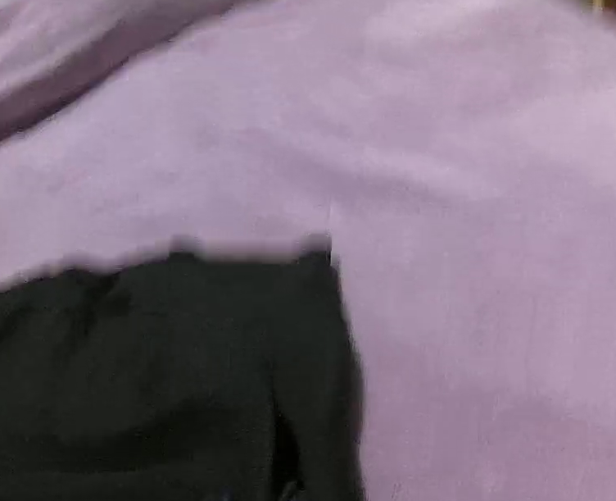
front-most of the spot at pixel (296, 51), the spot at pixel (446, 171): spot at pixel (446, 171)
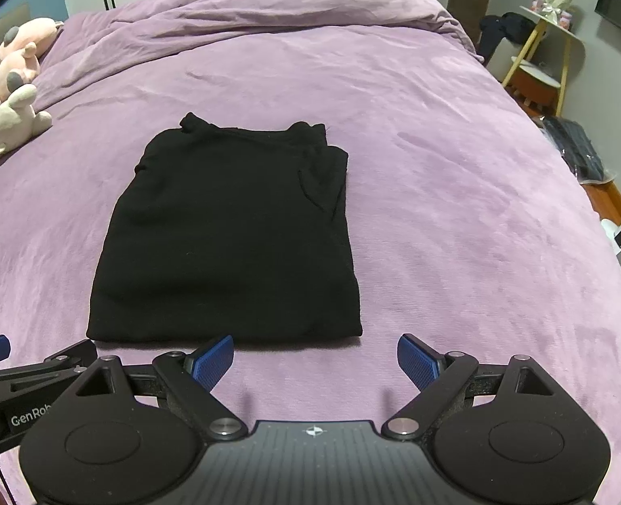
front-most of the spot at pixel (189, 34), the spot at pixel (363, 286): spot at pixel (363, 286)
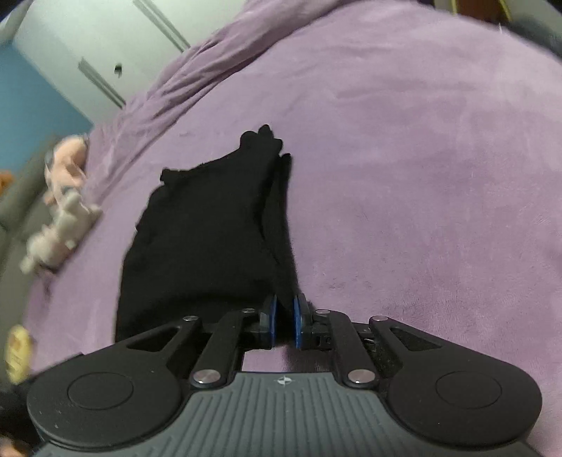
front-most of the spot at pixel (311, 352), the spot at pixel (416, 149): spot at pixel (311, 352)
